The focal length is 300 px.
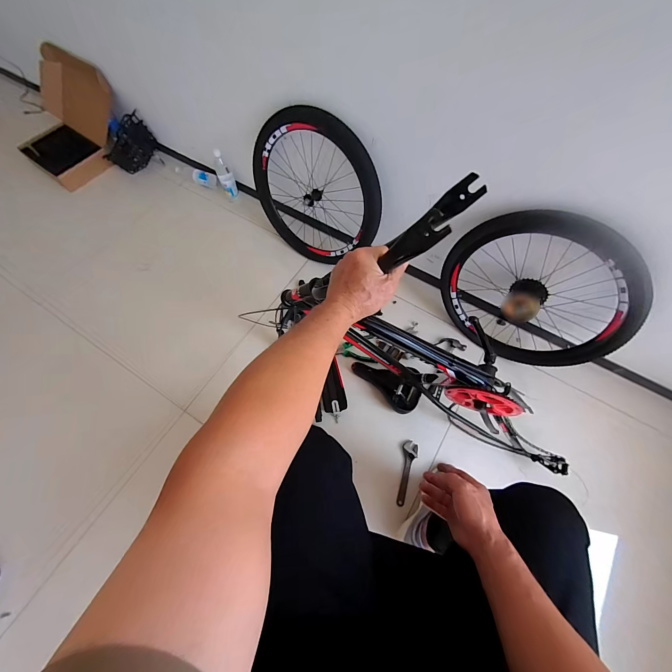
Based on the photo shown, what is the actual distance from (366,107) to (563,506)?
1113 millimetres

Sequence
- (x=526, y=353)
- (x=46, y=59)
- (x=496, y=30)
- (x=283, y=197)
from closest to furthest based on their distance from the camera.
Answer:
(x=496, y=30) → (x=526, y=353) → (x=283, y=197) → (x=46, y=59)

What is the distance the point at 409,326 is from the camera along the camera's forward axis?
3.834 ft

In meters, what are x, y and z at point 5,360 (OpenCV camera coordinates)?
(-1.560, 0.117, 1.422)

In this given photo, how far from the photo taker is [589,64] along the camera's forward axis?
57.5 centimetres

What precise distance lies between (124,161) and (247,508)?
6.124 feet

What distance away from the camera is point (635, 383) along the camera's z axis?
1.075 metres

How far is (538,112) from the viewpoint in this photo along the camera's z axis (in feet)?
2.241

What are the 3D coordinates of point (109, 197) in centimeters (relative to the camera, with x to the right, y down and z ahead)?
(-111.9, -68.2, 148.7)

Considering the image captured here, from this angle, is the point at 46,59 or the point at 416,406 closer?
the point at 416,406

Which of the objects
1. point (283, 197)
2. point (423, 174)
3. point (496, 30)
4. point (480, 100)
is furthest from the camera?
point (283, 197)

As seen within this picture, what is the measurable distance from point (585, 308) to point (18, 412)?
2.224 metres

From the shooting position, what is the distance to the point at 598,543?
136.9 centimetres

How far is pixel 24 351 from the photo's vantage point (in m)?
1.429

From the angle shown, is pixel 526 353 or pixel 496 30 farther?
pixel 526 353

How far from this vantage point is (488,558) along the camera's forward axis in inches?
16.16

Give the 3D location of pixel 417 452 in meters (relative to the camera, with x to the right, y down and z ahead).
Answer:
(0.264, 0.377, 0.974)

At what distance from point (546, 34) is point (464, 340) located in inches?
31.65

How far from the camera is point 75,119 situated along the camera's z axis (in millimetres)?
1455

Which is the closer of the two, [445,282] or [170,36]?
[445,282]

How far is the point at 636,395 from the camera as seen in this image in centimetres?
110.0

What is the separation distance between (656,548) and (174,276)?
2306 mm

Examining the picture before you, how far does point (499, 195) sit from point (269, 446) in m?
0.921
